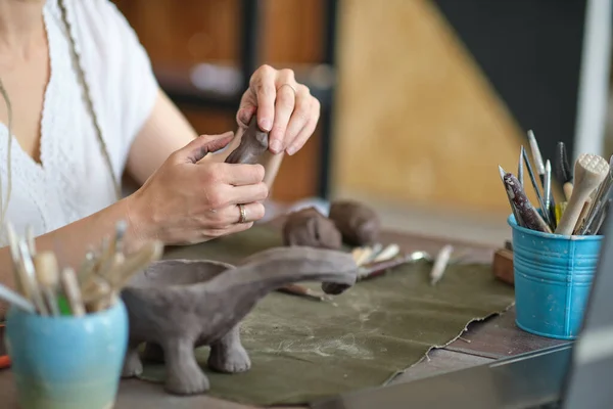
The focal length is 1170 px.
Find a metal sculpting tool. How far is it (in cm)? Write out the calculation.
Location: (535, 186)
Edge pixels: (522, 146), (549, 224)
Apparent span = √((549 − 522)² + (224 − 146)²) = 83 px
Actual span ≈ 8.8 cm
Distance = focal length × actual span ÷ apparent span = 1170 × 8.8 ÷ 83 = 124.0 cm
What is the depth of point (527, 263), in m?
1.234
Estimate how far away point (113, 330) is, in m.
0.979
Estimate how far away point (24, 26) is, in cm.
148.6
